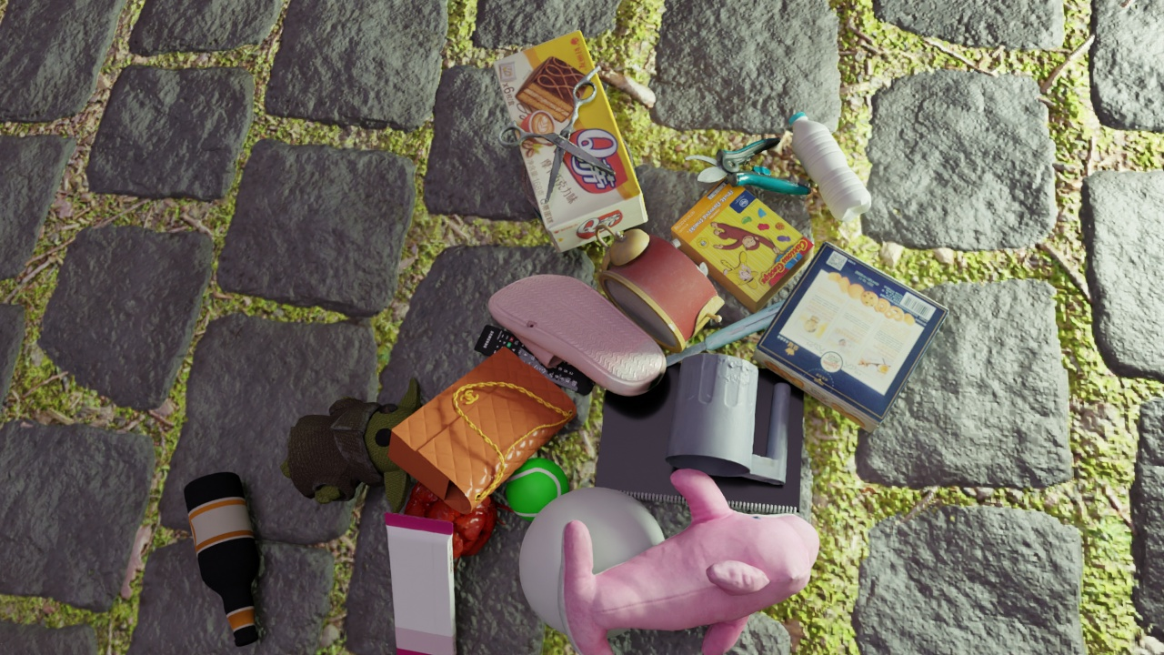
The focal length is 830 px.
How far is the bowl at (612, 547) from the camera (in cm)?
81.1
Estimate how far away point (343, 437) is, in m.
0.854
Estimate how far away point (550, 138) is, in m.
0.882
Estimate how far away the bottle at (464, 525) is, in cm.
85.6
